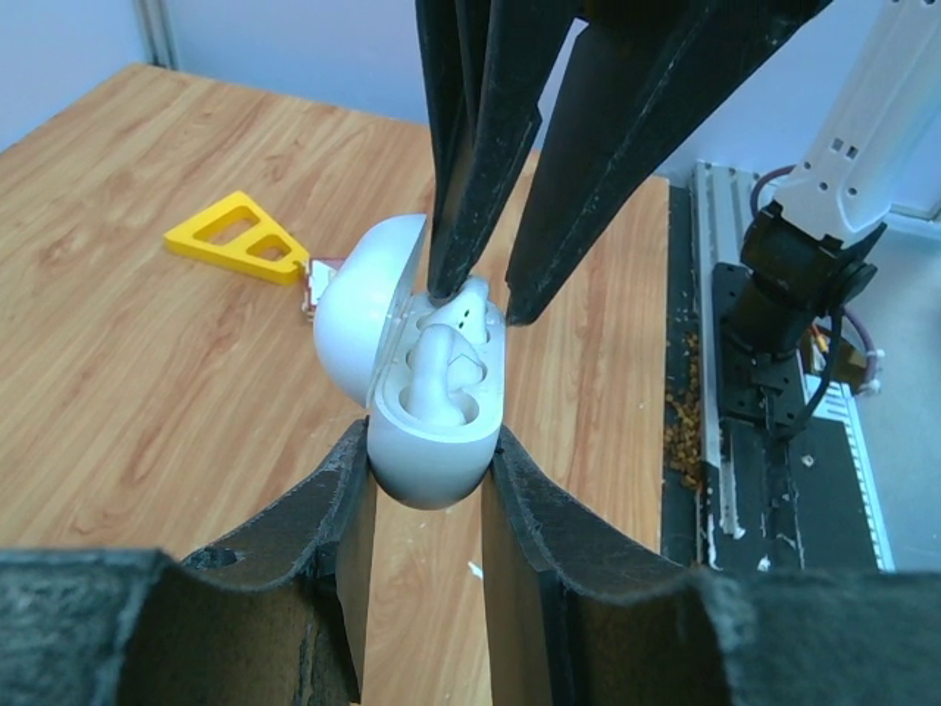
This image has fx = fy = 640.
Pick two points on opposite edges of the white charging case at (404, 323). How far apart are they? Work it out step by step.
Physical size ≈ 5.3 cm
Endpoints: (363, 235), (479, 482)
Size in the image = √((479 − 363)² + (482 − 235)²) = 273 px
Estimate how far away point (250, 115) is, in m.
0.765
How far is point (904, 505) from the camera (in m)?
0.475
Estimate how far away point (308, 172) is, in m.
0.697
